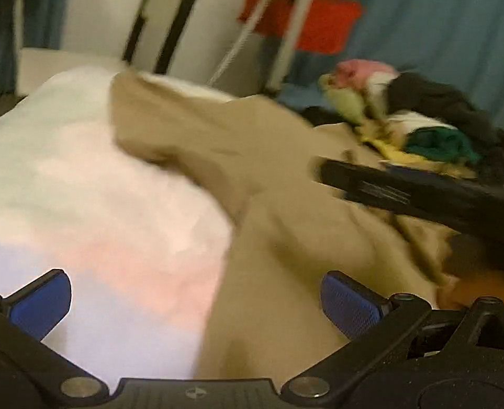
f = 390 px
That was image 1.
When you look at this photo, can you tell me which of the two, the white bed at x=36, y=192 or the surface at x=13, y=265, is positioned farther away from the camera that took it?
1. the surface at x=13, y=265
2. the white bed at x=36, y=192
2
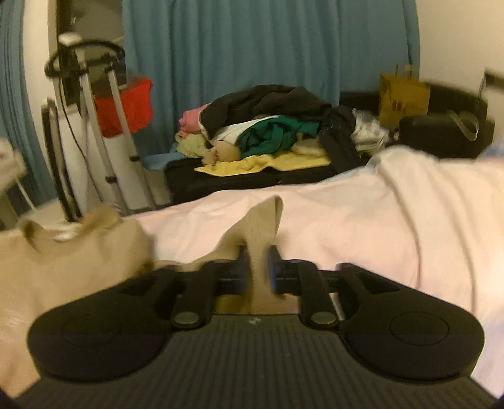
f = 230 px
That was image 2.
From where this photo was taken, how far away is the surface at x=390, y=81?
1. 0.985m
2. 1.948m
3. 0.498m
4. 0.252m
1
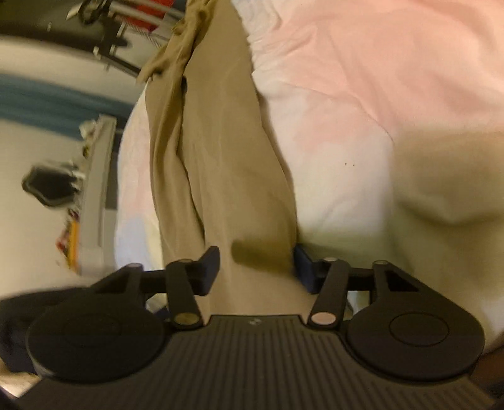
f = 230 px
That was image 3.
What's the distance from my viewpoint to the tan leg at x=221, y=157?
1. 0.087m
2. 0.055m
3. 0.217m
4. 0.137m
3
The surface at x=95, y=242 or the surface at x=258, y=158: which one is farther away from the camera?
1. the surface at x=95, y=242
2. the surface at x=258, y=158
1
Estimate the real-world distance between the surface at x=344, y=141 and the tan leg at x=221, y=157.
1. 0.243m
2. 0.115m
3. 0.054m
2
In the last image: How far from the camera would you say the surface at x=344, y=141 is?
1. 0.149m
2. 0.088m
1
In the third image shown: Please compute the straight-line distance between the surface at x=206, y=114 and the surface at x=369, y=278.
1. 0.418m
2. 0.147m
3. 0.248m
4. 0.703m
3
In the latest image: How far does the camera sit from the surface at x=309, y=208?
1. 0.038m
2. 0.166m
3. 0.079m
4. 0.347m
2
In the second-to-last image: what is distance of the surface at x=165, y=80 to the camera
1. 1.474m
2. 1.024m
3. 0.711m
2
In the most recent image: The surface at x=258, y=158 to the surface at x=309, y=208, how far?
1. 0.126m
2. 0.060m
2
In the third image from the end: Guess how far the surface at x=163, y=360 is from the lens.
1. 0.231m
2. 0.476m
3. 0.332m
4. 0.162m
1
